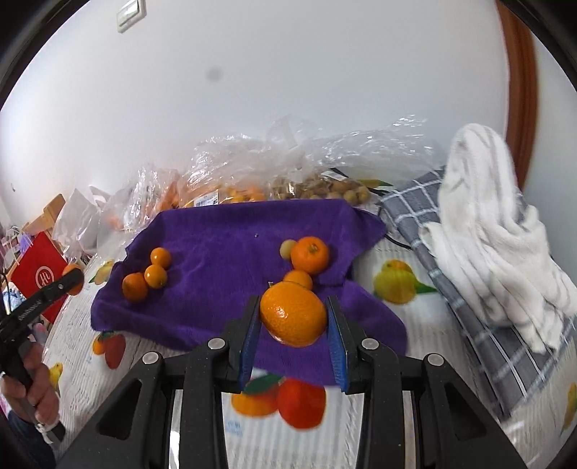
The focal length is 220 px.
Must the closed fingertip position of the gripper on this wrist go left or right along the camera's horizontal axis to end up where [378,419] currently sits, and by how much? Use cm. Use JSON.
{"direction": "right", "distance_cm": 2.2}

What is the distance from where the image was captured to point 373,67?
10.48 inches

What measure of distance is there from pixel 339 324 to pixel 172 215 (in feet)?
1.17

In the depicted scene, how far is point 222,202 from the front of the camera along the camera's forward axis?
355 mm

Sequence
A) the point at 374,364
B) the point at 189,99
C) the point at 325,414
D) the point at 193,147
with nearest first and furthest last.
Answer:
the point at 374,364 < the point at 325,414 < the point at 189,99 < the point at 193,147

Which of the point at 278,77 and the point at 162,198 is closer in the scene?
the point at 278,77

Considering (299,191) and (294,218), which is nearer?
(294,218)

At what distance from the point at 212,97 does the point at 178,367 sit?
17.15 inches

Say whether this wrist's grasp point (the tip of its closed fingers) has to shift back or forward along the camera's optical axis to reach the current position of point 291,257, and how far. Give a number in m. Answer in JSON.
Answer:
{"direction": "forward", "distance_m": 0.111}

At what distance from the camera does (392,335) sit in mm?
154

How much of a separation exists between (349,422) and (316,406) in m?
0.03

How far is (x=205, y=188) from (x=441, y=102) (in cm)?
47.1

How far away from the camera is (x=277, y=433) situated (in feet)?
0.44

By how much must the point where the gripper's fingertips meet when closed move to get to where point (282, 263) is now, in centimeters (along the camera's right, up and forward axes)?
(-1.4, 1.5, 13.7)

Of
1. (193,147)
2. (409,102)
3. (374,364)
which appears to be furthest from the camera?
(193,147)

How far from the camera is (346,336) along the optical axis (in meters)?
0.08

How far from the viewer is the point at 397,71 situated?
10.28 inches

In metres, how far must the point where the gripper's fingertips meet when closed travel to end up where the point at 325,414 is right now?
0.10

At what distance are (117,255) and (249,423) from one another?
0.39m

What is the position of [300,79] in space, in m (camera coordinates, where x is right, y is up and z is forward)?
(0.013, 0.283, 0.301)

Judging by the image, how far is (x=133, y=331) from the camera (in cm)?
21.3

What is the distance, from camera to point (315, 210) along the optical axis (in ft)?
0.98

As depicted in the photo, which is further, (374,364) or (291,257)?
(291,257)

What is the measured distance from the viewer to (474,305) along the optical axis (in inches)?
6.02

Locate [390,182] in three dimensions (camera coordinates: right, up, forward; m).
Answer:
(0.159, 0.103, 0.330)

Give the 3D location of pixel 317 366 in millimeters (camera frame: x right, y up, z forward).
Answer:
(19, -95, 156)

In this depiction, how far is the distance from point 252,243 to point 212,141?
8.55 inches
